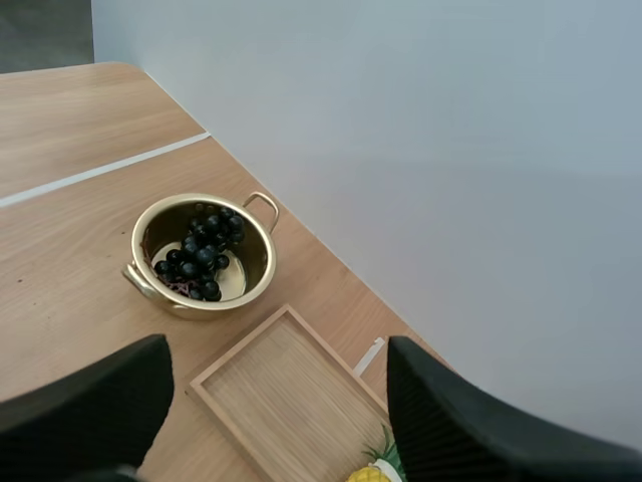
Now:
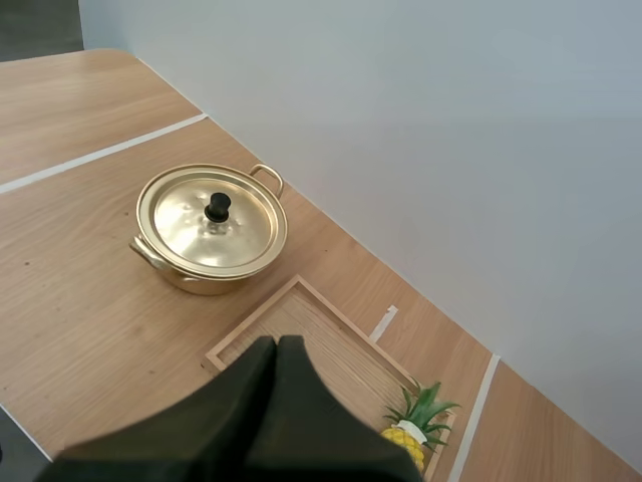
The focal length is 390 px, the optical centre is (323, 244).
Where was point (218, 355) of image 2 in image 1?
[202, 384]
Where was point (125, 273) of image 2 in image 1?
[117, 294]
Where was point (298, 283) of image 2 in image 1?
[287, 312]
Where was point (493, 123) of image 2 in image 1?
[487, 171]
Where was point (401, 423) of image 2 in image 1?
[378, 462]
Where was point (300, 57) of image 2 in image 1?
[304, 89]
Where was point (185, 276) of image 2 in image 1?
[174, 304]
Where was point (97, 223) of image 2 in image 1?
[93, 241]
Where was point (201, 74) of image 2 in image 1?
[206, 95]
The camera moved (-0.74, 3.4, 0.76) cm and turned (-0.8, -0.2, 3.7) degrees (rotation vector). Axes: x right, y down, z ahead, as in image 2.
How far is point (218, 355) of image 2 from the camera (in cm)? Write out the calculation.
Match in image 1: (202, 384)
Lens distortion: small
Corrected for the turn = (202, 384) rotated by (0.8, 0.2, -3.7) degrees = (213, 385)
Parallax in y = 385 − 355 = 30 px
Pixels from centre = 385 − 244 = 141 px
Depth = (focal length × move down − pixels from centre × move ahead) / parallax = (390 × 3.4 − 141 × 0.76) / 30 = (1326 − 107.16) / 30 = 1218.84 / 30 = 40.6 cm
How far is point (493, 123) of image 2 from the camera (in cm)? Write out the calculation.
Match in image 1: (487, 171)
Lens distortion: small
Corrected for the turn = (487, 171) rotated by (0.8, 0.2, -3.7) degrees = (484, 155)
Parallax in y = 155 − 123 = 32 px
Pixels from centre = 155 − 244 = -89 px
Depth = (focal length × move down − pixels from centre × move ahead) / parallax = (390 × 3.4 − (-89) × 0.76) / 32 = (1326 − (-67.64)) / 32 = 1393.64 / 32 = 43.6 cm
